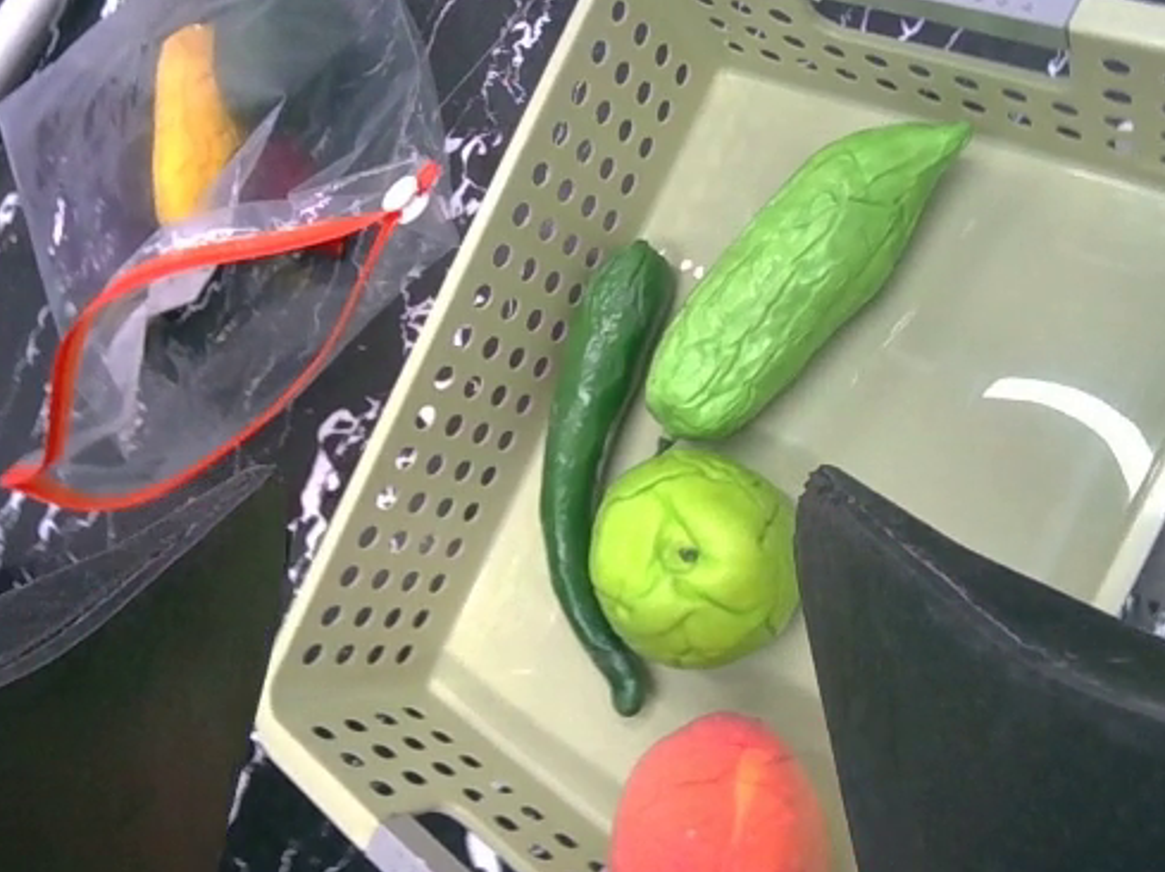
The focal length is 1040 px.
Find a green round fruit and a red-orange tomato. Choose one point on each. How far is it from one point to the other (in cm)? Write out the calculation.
Green round fruit: at (694, 532), depth ≈ 29.4 cm
Red-orange tomato: at (723, 846), depth ≈ 27.6 cm
Offset across the image ≈ 8.2 cm
Depth offset = 29.4 - 27.6 = 1.8 cm
Distance = √(offset across the image² + depth offset²) = √(8.2² + 1.8²) = 8.4 cm
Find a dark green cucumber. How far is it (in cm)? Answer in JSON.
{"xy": [623, 306], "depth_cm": 35.8}
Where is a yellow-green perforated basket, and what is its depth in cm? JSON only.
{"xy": [1016, 389], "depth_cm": 31.7}
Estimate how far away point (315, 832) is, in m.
0.42
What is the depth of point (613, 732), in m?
0.36
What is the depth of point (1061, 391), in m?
0.31
